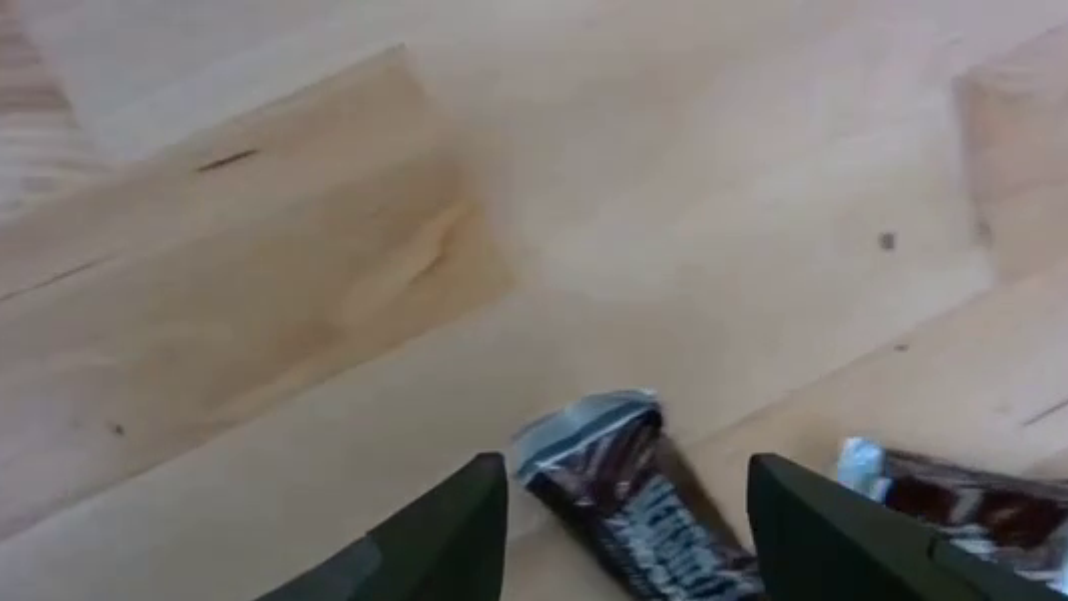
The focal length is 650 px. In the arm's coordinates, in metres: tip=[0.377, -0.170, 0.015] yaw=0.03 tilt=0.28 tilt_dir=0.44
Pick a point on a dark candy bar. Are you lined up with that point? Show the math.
Dark candy bar: pixel (656, 543)
Spot straight below the gripper: (612, 459)
Offset right in the picture: about 0.008 m
Offset up in the picture: about -0.018 m
Picture right, in the arm's axes = (cos(yaw), sin(yaw)) = (cos(0.03), sin(0.03)) = (1.000, 0.030)
Picture up, in the arm's axes = (-sin(yaw), cos(yaw)) = (-0.030, 1.000)
Move = offset right * picture right + offset up * picture up = 0.008 * (1.000, 0.030) + (-0.018) * (-0.030, 1.000) = (0.009, -0.018) m
Goal = tip + move = (0.377, -0.170) + (0.009, -0.018) = (0.386, -0.188) m
Distance to move = sqrt(0.009^2 + (-0.018)^2) = 0.02012 m
Lined up (within 0.02 m)? 0.02012 >= 0.02, so no
